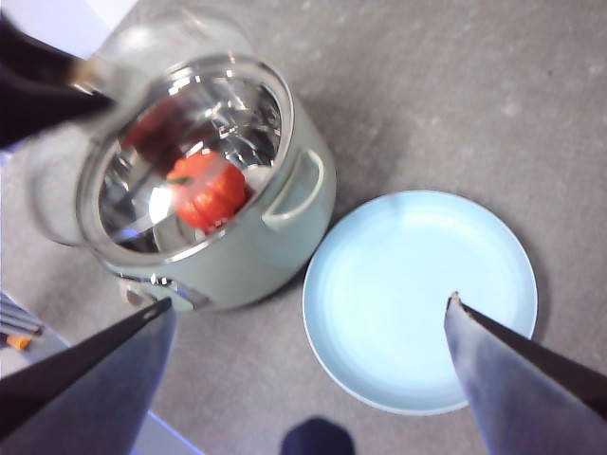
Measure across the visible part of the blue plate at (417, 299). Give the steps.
True size ~ 19.9 cm
Edge pixels: (336, 383), (494, 216)
Size in pixels = sqrt((494 - 336)**2 + (383 - 216)**2) = 230 px
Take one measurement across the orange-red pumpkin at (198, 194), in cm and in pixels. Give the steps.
True size ~ 7.1 cm
Edge pixels: (178, 215), (230, 163)
Size in pixels = sqrt((230 - 178)**2 + (215 - 163)**2) = 74 px
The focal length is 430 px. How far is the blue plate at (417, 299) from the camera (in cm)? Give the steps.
Distance from the camera = focal length * true size / size in pixels = 430 * 19.9 / 230 = 37.2 cm
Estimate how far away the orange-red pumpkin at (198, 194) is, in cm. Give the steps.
Distance from the camera = focal length * true size / size in pixels = 430 * 7.1 / 74 = 41.3 cm
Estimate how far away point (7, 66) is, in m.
0.253
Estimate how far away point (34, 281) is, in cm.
58.9
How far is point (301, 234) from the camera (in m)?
0.391
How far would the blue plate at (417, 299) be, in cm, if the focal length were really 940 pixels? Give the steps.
Distance from the camera = focal length * true size / size in pixels = 940 * 19.9 / 230 = 81.3 cm
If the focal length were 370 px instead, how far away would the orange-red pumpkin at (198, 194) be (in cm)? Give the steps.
Distance from the camera = focal length * true size / size in pixels = 370 * 7.1 / 74 = 35.5 cm
